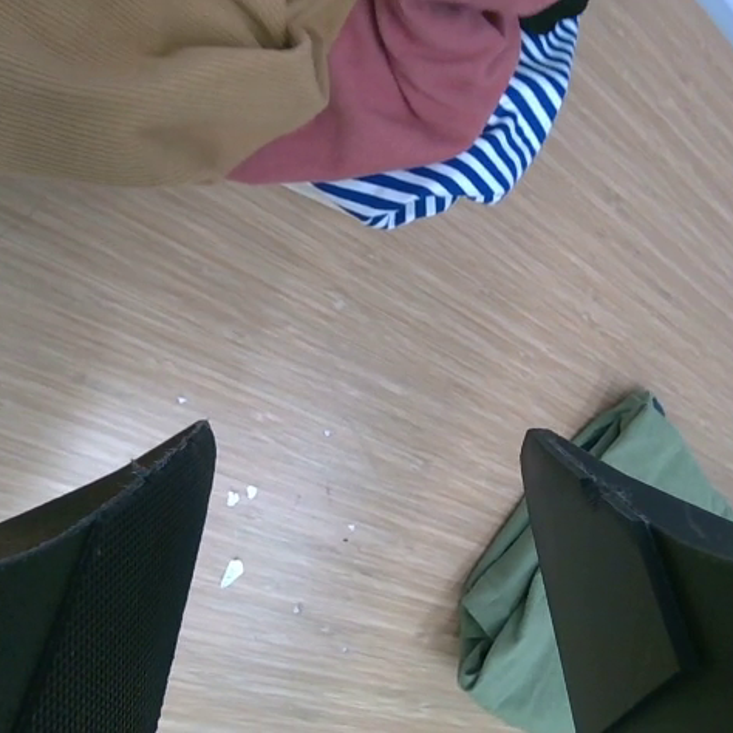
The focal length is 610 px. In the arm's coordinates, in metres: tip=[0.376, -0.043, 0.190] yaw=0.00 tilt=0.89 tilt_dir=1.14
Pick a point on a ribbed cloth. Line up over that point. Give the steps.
Ribbed cloth: pixel (112, 87)
Spot straight below the gripper: (214, 371)
Error right in the picture ≈ -0.054 m
Error up in the picture ≈ 0.085 m
Picture right, in the arm's axes = (cos(yaw), sin(yaw)) = (cos(0.00), sin(0.00)) = (1.000, 0.000)
Picture up, in the arm's axes = (-sin(yaw), cos(yaw)) = (0.000, 1.000)
Move = error right · picture right + error up · picture up = -0.054 · (1.000, 0.000) + 0.085 · (0.000, 1.000) = (-0.054, 0.085) m
New position = tip + move = (0.376, -0.043) + (-0.054, 0.085) = (0.322, 0.042) m
Distance to move = √((-0.054)² + 0.085²) = 0.101 m
Lined up before the move (within 0.02 m)? 0.101 ≥ 0.02, so no
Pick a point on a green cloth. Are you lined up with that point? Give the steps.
Green cloth: pixel (511, 670)
Spot straight below the gripper: (214, 371)
Error right in the picture ≈ 0.166 m
Error up in the picture ≈ -0.189 m
Picture right, in the arm's axes = (cos(yaw), sin(yaw)) = (cos(0.00), sin(0.00)) = (1.000, 0.000)
Picture up, in the arm's axes = (-sin(yaw), cos(yaw)) = (0.000, 1.000)
Move = error right · picture right + error up · picture up = 0.166 · (1.000, 0.000) + (-0.189) · (0.000, 1.000) = (0.166, -0.189) m
New position = tip + move = (0.376, -0.043) + (0.166, -0.189) = (0.542, -0.232) m
Distance to move = √(0.166² + (-0.189)²) = 0.252 m
Lined up (within 0.02 m)? 0.252 ≥ 0.02, so no
